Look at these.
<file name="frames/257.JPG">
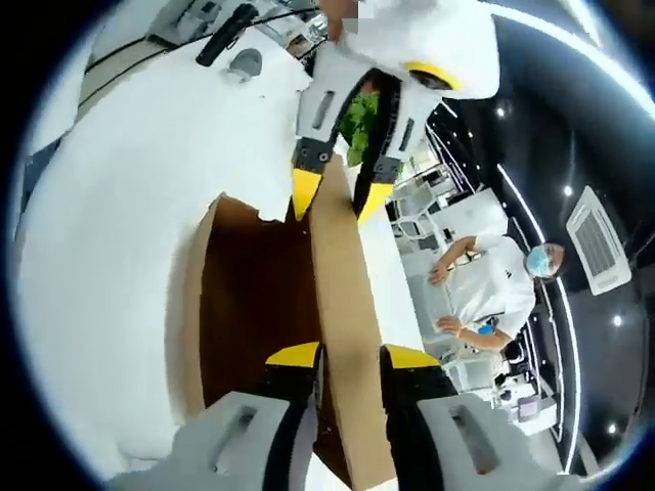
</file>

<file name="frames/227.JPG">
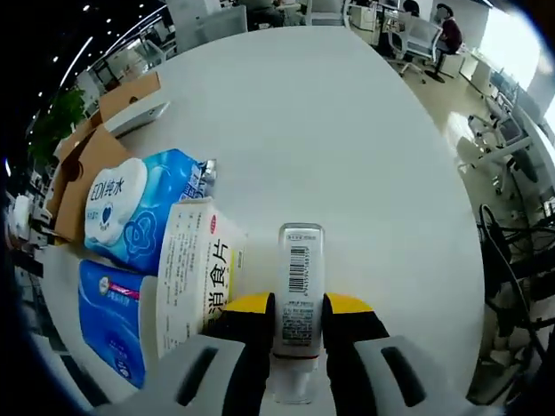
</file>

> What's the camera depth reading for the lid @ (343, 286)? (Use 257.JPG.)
0.131 m
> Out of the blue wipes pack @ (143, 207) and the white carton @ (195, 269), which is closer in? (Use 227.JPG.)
the white carton
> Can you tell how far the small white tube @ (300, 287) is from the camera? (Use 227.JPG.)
0.093 m
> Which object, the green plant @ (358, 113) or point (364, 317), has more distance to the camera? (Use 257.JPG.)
the green plant @ (358, 113)
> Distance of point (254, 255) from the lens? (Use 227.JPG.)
0.142 m
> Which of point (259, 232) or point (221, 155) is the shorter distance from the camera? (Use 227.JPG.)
point (259, 232)
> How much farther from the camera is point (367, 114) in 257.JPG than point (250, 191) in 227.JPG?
0.371 m
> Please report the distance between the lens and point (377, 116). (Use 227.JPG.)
0.188 m
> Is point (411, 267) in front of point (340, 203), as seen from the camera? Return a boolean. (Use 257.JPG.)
false
